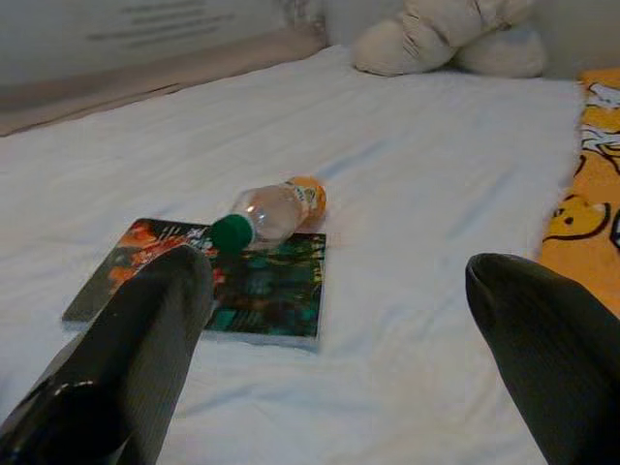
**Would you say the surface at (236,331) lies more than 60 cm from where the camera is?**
No.

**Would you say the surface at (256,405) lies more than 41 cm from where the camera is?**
No.

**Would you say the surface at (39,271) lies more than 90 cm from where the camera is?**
No.

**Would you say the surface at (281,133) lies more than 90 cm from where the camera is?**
No.

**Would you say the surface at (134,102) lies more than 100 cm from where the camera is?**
No.

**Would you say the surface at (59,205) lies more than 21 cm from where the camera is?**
Yes.

